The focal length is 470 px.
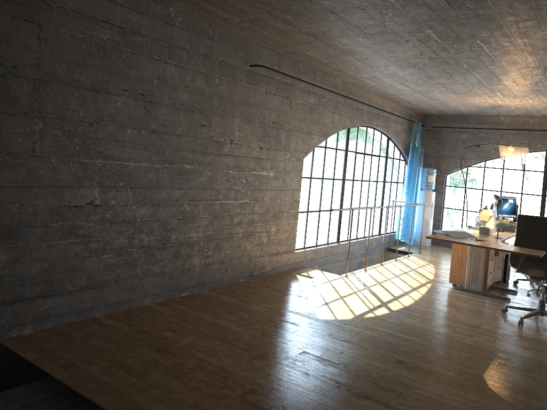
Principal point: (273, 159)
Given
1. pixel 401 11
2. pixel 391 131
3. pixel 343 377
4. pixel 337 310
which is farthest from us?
pixel 391 131

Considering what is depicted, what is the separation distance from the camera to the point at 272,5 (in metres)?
3.65

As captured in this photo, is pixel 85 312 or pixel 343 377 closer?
pixel 343 377

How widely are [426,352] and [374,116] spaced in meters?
4.54

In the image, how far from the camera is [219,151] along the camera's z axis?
181 inches

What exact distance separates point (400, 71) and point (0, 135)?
14.0 feet

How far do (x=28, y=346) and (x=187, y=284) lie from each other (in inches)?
62.7

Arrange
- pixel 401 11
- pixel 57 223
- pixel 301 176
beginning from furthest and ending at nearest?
1. pixel 301 176
2. pixel 401 11
3. pixel 57 223

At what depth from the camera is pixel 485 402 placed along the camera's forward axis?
9.19ft

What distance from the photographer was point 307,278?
5438mm

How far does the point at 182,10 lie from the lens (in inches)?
158

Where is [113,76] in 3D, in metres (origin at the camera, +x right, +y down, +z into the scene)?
(-1.21, -0.63, 3.58)

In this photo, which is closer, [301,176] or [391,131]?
[301,176]

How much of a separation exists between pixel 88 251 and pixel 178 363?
1.14 meters

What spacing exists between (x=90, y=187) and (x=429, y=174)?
6.96m

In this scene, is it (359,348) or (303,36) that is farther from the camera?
(303,36)

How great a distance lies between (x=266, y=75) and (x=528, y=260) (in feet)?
10.9

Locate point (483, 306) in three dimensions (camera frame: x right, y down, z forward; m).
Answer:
(2.21, 1.55, 4.96)

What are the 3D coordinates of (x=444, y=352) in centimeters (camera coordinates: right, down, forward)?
(129, 145, 354)

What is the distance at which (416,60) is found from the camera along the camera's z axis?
4.98m

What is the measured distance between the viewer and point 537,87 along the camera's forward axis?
574 centimetres

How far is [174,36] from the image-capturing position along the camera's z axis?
4034 millimetres

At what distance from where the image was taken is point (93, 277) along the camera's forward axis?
3567 mm
